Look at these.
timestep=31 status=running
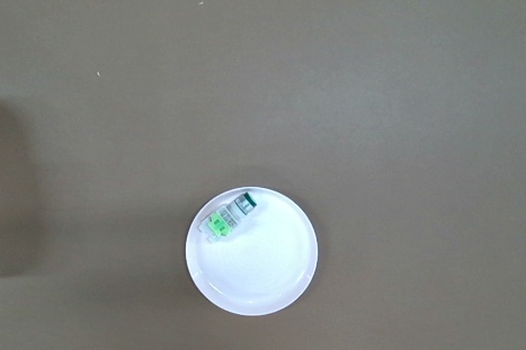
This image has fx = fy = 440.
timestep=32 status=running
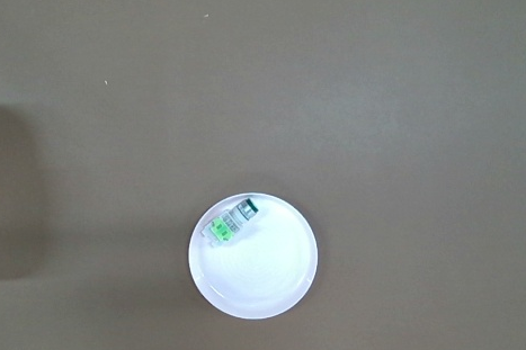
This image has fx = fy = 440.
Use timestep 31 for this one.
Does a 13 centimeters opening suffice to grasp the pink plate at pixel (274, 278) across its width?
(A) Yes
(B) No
(B)
